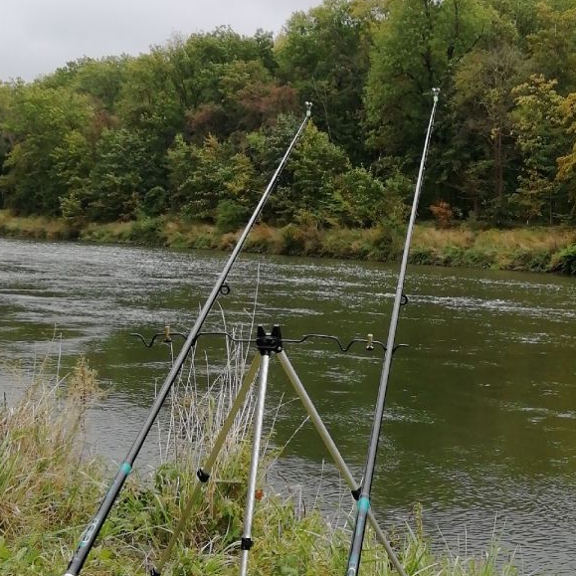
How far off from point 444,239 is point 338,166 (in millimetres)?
11242

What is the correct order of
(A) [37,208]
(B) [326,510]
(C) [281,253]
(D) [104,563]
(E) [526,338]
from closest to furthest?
(D) [104,563] → (B) [326,510] → (E) [526,338] → (C) [281,253] → (A) [37,208]

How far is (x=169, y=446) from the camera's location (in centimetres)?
558

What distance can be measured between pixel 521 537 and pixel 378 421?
3.21m

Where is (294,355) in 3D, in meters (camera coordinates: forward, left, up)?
(13.17, -0.11, -1.01)

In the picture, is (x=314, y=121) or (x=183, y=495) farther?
(x=314, y=121)

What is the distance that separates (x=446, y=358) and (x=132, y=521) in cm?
904

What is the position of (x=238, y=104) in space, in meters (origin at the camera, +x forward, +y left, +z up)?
(60.58, 3.27, 12.29)

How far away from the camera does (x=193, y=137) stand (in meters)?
63.9

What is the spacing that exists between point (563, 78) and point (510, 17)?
26.0ft

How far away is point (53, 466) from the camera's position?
17.7 ft

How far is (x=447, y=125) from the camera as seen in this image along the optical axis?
46.1 meters

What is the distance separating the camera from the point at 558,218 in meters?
41.4

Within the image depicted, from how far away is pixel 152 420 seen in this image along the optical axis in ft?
10.1

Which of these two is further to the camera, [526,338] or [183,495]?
[526,338]

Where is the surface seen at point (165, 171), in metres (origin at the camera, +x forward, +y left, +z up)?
(60.07, 8.04, 7.70)

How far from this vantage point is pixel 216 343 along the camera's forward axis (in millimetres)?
14630

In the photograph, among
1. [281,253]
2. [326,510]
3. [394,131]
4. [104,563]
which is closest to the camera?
[104,563]

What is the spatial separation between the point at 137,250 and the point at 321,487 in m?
38.0

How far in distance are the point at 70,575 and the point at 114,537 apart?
2567mm

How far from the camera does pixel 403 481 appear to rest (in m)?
7.30

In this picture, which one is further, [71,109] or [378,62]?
[71,109]

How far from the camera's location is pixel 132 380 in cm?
1092
